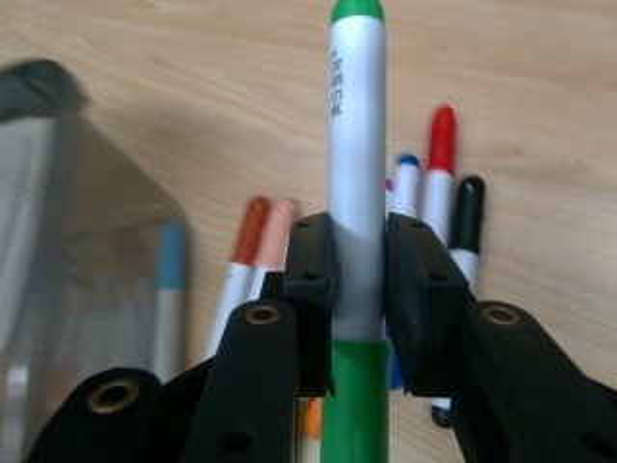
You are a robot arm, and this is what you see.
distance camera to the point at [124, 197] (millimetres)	325
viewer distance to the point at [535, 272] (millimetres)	225
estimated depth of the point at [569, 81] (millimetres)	253
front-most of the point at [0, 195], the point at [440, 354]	point at [440, 354]
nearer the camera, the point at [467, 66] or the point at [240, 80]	point at [467, 66]
